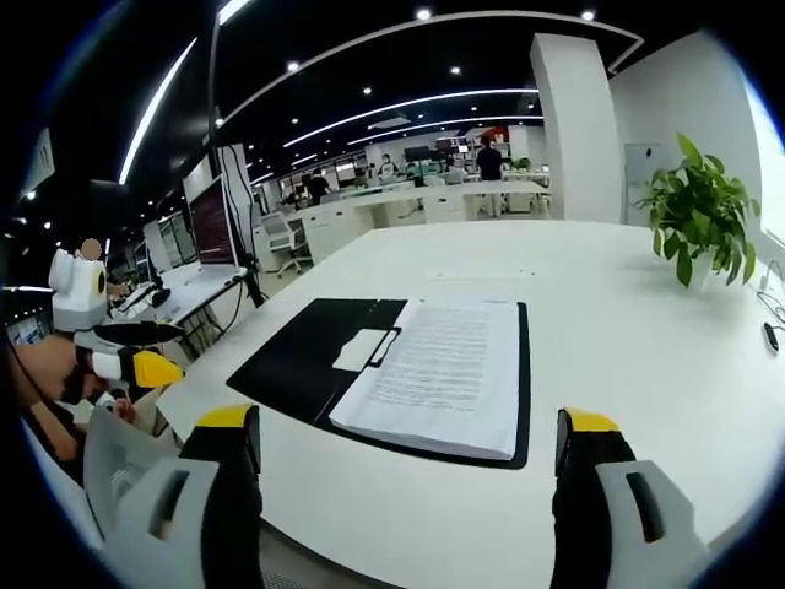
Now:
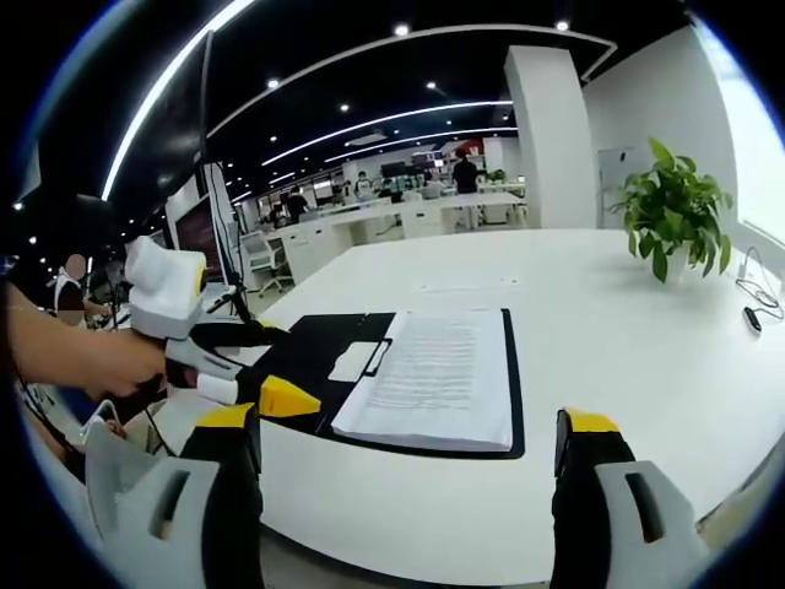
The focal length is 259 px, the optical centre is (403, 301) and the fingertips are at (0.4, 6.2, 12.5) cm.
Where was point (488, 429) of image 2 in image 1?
[491, 435]
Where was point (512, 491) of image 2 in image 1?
[512, 502]
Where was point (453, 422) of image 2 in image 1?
[455, 424]
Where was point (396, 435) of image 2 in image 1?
[395, 432]
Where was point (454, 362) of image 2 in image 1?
[462, 358]
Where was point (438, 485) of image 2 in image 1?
[433, 490]
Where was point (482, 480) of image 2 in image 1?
[480, 489]
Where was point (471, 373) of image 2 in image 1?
[479, 371]
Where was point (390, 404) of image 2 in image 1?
[392, 399]
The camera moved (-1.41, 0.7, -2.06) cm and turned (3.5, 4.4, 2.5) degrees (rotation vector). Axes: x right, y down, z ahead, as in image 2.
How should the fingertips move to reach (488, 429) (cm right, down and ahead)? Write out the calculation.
Match in image 1: (491, 435)
Lens distortion: large, but it has little effect on this depth
Without the rotation = (491, 435) rotated by (-3.5, -4.4, -2.5) degrees = (478, 449)
Disparity in y = 449 − 429 = 20 px
Pixels from centre = 449 − 301 = 148 px
Depth = (focal length × move down − pixels from centre × move ahead) / disparity = (259 × 0.7 − 148 × (-2.06)) / 20 = (181.3 − (-304.88)) / 20 = 486.18 / 20 = 24.3 cm
Right of the camera ≈ 9.2 cm
Down from the camera ≈ 13.7 cm
Offset = (right, down, depth) − fingertips = (9.2, 13.7, 24.3) − (0.4, 6.2, 12.5) = (8.8, 7.5, 11.8) cm
Between the fingers? no
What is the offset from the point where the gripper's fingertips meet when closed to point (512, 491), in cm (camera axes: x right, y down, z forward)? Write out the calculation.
Match in image 1: (512, 502)
Lens distortion: too large to triangulate
Estimated depth ≈ 18.3 cm
Right of the camera ≈ 10.5 cm
Down from the camera ≈ 18.2 cm
Offset = (right, down, depth) − fingertips = (10.5, 18.2, 18.3) − (0.4, 6.2, 12.5) = (10.1, 12.0, 5.8) cm
Between the fingers? no
